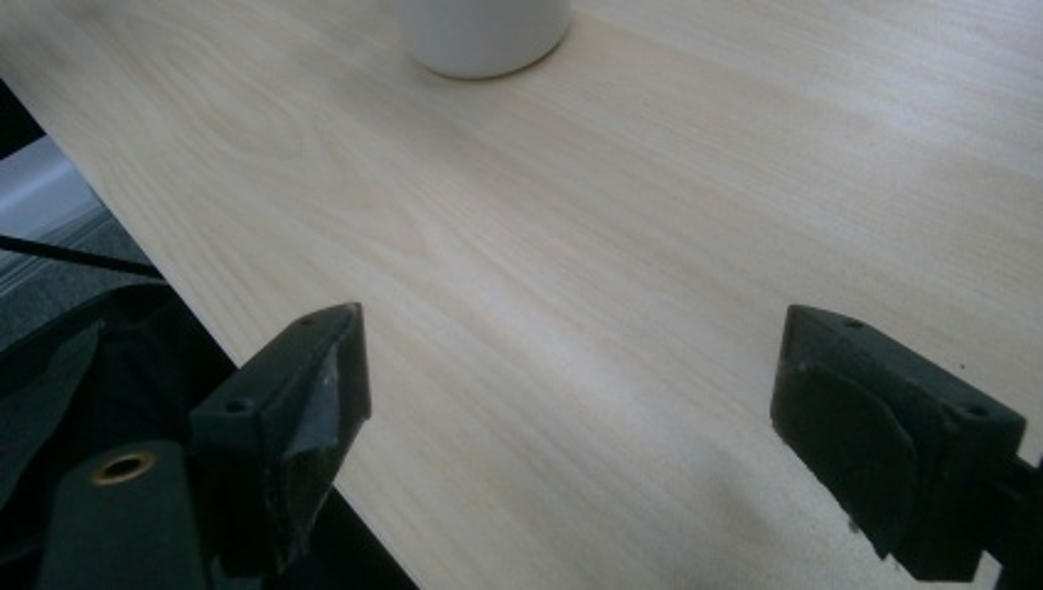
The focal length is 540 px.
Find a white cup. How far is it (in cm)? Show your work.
Position in the image: (473, 38)
Opposite edges: (407, 39), (559, 39)
Size in pixels = 559 - 407 = 152 px
Actual size ≈ 6.0 cm
Distance = focal length × actual size / size in pixels = 540 × 6.0 / 152 = 21.3 cm
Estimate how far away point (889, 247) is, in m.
0.148
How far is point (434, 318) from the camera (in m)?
0.157
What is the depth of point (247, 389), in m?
0.068
